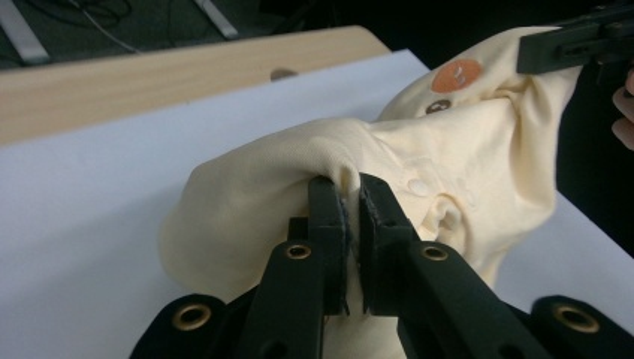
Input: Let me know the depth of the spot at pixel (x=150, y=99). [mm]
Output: roughly 326 mm
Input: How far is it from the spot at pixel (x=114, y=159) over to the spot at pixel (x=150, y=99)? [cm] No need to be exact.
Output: roughly 10 cm
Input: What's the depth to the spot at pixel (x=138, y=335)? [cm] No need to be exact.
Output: roughly 20 cm
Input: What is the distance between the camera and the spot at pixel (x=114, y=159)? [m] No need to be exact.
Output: roughly 0.25 m
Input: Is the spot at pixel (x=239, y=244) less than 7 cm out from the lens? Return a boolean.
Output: false
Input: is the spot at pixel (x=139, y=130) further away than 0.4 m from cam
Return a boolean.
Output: false
